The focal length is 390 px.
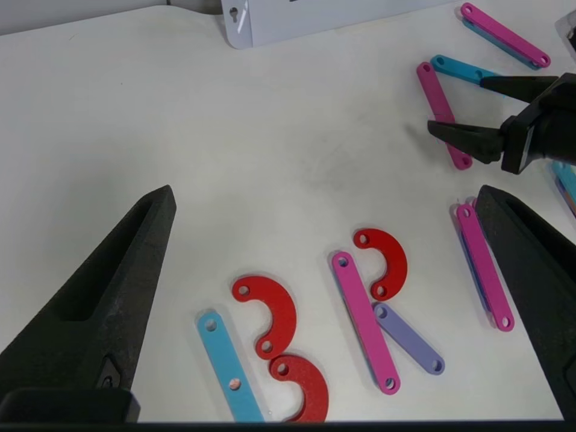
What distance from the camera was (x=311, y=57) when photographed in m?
0.409

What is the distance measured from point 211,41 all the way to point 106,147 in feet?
0.491

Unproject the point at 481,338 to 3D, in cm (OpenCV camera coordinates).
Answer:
(18.9, 12.0, 37.5)

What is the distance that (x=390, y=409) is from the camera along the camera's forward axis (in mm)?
341

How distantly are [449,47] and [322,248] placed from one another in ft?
0.966

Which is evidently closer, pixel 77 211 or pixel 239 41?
pixel 77 211

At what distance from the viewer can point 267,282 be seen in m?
0.336

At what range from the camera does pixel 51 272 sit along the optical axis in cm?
31.1

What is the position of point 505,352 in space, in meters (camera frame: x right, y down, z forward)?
(0.215, 0.134, 0.377)

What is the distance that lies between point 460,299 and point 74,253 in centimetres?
35.2

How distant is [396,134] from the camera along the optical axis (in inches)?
16.02

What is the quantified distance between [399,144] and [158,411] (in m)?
0.330

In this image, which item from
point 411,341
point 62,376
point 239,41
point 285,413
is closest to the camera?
point 62,376

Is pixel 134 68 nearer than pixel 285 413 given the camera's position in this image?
No

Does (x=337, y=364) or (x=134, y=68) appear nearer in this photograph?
(x=337, y=364)

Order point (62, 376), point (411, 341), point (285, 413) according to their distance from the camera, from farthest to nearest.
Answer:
point (411, 341), point (285, 413), point (62, 376)

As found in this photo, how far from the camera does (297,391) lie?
0.327 meters

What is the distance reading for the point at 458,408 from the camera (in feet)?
1.162

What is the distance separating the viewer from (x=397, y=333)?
35.2 cm

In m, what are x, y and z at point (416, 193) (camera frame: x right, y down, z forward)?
(0.132, -0.024, 0.396)

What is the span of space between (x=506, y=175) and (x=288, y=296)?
28.1cm

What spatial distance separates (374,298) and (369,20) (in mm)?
310

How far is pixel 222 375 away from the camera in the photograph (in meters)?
0.308
